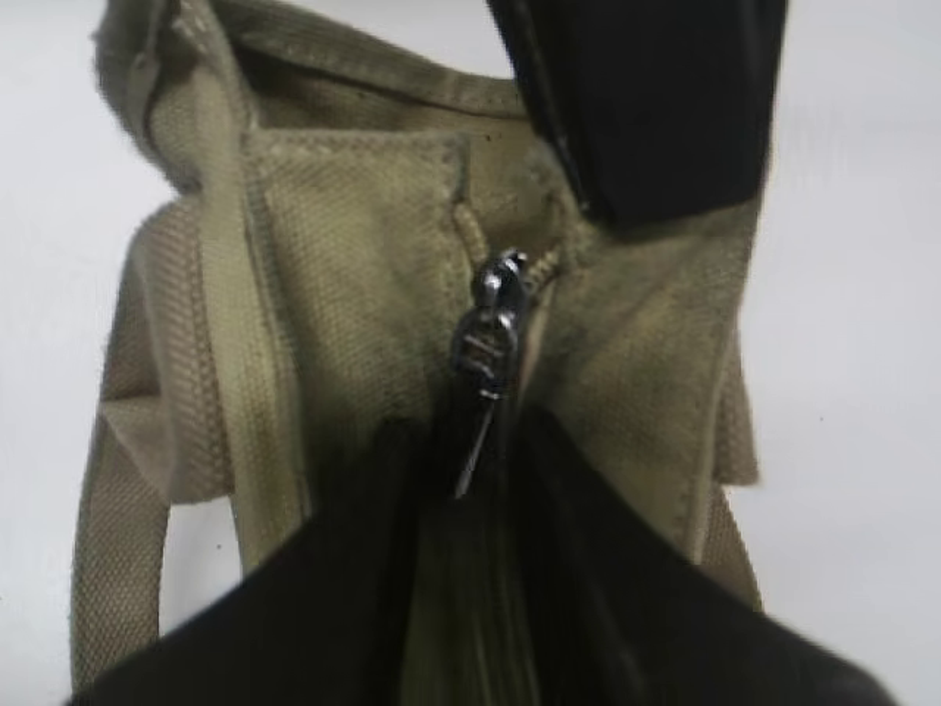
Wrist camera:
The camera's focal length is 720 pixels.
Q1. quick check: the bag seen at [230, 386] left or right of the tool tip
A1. Left, that's it.

